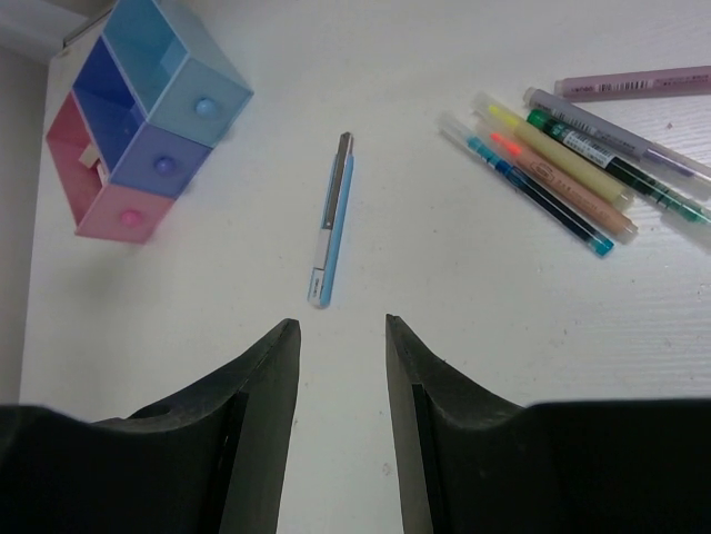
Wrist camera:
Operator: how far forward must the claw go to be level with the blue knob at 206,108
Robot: Around 29.7 cm to go.
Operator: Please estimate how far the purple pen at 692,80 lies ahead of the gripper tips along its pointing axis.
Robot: 14.4 cm along the approach axis.
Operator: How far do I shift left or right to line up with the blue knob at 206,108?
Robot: It comes to 13.5 cm left.
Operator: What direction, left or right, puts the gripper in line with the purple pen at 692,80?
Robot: Pretty sure it's right.
